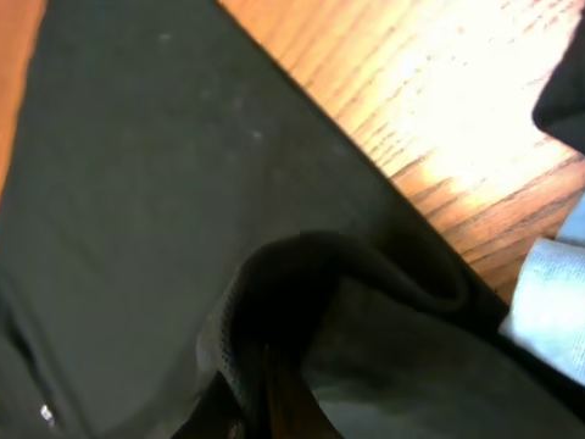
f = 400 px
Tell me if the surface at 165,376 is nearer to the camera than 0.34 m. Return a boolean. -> True
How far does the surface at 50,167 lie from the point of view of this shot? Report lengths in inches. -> Its depth is about 11.4 in.
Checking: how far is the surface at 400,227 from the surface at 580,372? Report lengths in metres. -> Somewhere around 0.069 m.
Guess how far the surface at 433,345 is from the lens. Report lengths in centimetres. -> 14.9 cm from the camera.
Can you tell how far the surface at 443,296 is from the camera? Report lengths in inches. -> About 6.0 in from the camera.
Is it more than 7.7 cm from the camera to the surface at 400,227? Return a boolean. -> True
